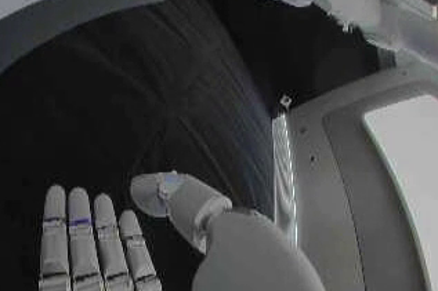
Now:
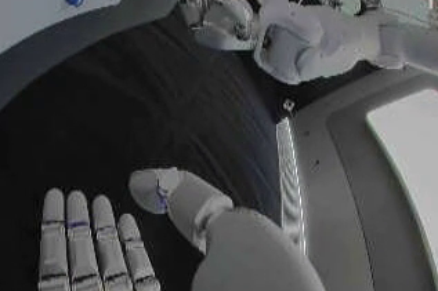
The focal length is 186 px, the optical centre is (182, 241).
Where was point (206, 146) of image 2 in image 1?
[201, 137]
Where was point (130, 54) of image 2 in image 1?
[127, 41]
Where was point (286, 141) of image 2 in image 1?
[282, 137]
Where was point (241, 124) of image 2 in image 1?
[237, 118]
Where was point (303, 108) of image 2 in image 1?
[300, 105]
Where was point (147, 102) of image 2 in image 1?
[143, 90]
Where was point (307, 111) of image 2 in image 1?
[304, 108]
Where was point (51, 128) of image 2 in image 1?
[45, 113]
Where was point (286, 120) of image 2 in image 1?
[283, 116]
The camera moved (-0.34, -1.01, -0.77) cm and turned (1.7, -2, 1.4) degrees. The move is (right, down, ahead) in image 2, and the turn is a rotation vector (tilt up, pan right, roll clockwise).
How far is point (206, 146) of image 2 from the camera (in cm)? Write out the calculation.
Match in image 1: (201, 137)
Lens distortion: too large to triangulate
Estimated depth ≈ 103.1 cm
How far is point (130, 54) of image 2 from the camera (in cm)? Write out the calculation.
Match in image 1: (127, 41)
Lens distortion: too large to triangulate
Estimated depth ≈ 75.3 cm
